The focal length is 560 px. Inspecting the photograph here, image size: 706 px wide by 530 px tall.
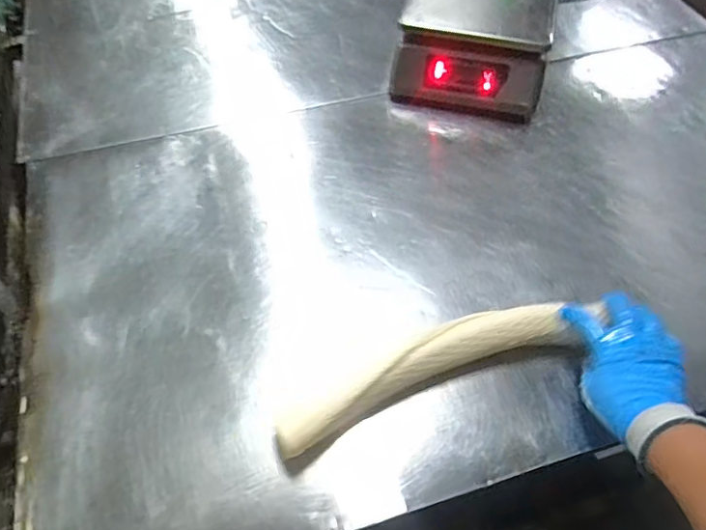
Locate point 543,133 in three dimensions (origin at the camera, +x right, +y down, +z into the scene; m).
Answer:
(0.281, -0.194, 0.821)

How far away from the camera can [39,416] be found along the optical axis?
566 mm

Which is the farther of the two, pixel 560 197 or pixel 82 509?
pixel 560 197

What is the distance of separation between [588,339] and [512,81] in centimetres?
42.7

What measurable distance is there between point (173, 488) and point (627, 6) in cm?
110.7

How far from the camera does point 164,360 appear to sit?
605 millimetres

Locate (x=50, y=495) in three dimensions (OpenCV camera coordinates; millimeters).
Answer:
(-280, 214, 515)

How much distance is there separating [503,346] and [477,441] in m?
0.104

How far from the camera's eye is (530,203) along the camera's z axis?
751mm

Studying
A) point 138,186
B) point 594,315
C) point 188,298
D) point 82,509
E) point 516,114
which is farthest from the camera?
point 516,114

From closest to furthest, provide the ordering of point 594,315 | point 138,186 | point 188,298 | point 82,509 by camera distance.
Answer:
1. point 82,509
2. point 594,315
3. point 188,298
4. point 138,186

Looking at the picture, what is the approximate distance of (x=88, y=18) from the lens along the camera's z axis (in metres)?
0.993

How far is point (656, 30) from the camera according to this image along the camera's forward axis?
1.017 metres

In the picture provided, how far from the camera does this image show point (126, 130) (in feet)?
2.704

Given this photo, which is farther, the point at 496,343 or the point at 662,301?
the point at 662,301

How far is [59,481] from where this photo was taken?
52.2cm

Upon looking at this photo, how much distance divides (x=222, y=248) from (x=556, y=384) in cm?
42.1

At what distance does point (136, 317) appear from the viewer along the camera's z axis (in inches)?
25.16

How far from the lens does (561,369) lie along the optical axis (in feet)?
1.965

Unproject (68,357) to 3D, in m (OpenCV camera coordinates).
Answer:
(-0.311, 0.101, 0.607)

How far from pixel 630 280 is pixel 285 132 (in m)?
0.510

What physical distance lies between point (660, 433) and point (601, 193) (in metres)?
0.385

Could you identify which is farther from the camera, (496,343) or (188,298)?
(188,298)
